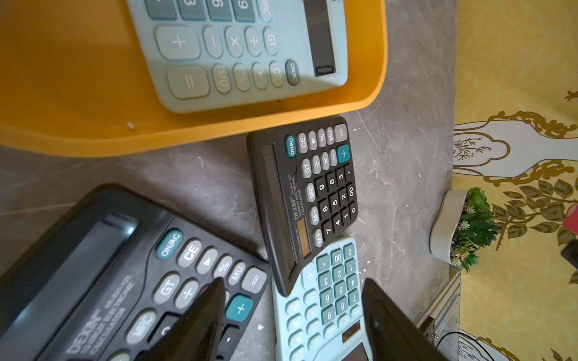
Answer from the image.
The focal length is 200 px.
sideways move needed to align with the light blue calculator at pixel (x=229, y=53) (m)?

Left: 0.042 m

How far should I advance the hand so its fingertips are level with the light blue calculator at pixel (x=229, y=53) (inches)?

~3.8 in

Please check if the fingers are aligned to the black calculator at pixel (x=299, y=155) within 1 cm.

No

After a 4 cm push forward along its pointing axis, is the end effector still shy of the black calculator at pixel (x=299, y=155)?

Yes

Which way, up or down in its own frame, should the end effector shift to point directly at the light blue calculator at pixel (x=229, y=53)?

Up

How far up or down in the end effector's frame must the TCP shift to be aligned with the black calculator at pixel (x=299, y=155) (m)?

Up: 0.022 m

